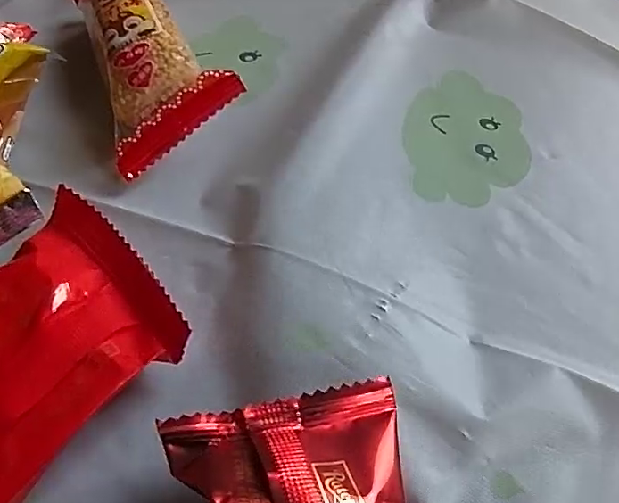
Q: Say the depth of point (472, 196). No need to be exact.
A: About 16 cm
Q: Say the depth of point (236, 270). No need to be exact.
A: About 15 cm
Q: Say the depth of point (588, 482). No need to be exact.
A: About 12 cm
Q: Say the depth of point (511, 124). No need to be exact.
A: About 18 cm
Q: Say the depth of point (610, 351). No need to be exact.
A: About 14 cm
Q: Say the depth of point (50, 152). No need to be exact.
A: About 17 cm
